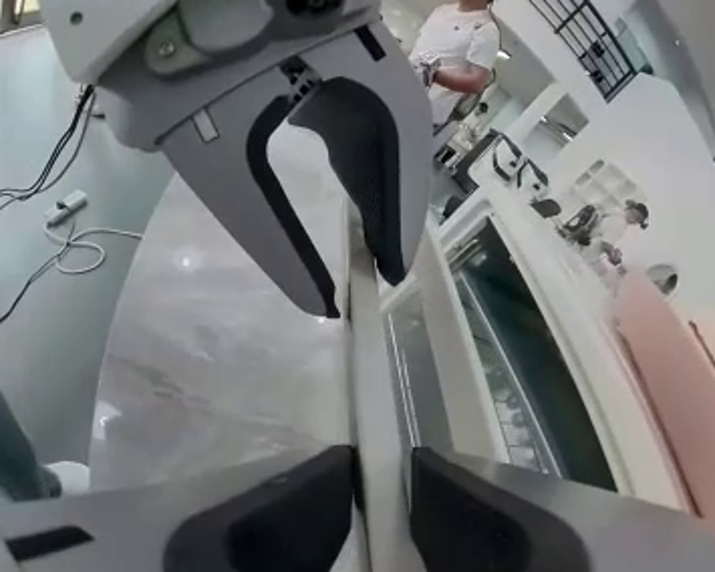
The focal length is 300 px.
The spot at pixel (254,323) vs the spot at pixel (284,407): is the first one farther from the camera? Yes or no?
Answer:
Yes
Which one is more distant from the lens: the spot at pixel (625,87) or the marble tabletop at (198,351)? Answer in a sentence.
Answer:
Of the spot at pixel (625,87) and the marble tabletop at (198,351), the camera is farther from the spot at pixel (625,87).
Distance from the spot at pixel (254,323) to the marble tabletop at (198,351)? Answer in a sentence.
Answer:
The distance separating the marble tabletop at (198,351) and the spot at pixel (254,323) is roughly 0.077 m.
How much depth separates the spot at pixel (129,125) from the spot at pixel (361,210)? Answer in a sentence.
Answer:
The depth offset of the spot at pixel (361,210) relative to the spot at pixel (129,125) is 0.066 m.
Let me know the depth of the spot at pixel (365,37). Answer in a sentence.
Answer:
The distance between the lens and the spot at pixel (365,37) is 0.102 m.
How long would a straight line from the spot at pixel (129,125) to the spot at pixel (284,407) be? Answer in a sentence.
Answer:
A straight line from the spot at pixel (129,125) to the spot at pixel (284,407) would be 0.284 m long.
I'd like the distance from the camera to the spot at pixel (218,319). Answer in a sentence.
Answer:
The z-distance from the camera to the spot at pixel (218,319) is 0.324 m.
